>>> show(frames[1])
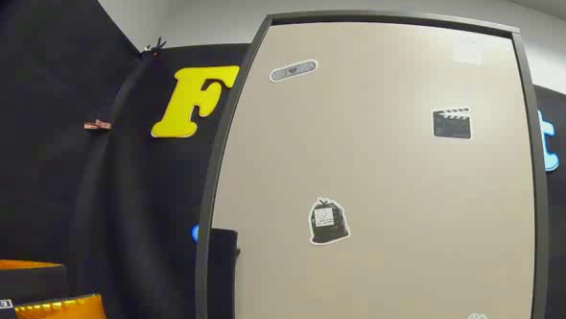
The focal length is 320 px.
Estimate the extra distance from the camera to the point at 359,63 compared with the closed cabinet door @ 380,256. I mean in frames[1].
approximately 10.2 centimeters
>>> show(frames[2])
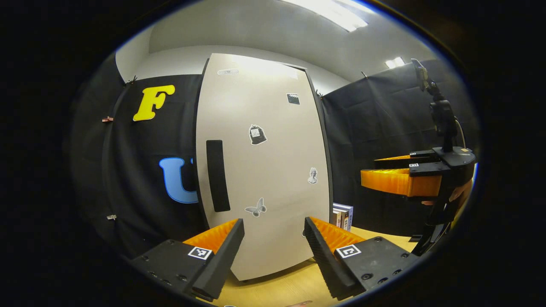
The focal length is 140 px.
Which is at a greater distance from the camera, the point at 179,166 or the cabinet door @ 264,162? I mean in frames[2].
the point at 179,166
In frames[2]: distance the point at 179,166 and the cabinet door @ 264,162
approximately 60.8 centimeters
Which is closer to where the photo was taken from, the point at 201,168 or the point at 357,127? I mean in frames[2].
the point at 201,168
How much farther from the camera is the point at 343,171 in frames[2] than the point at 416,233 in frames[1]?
96.2 centimeters
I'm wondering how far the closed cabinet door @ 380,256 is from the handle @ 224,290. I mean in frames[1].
approximately 17.5 centimeters
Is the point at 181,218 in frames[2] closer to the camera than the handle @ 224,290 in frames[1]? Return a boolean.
false
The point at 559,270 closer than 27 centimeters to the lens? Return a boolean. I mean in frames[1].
false
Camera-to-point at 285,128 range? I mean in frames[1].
approximately 37.3 centimeters
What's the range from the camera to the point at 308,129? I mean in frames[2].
approximately 38.8 centimeters
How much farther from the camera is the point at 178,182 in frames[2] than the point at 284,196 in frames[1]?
29.7 centimeters
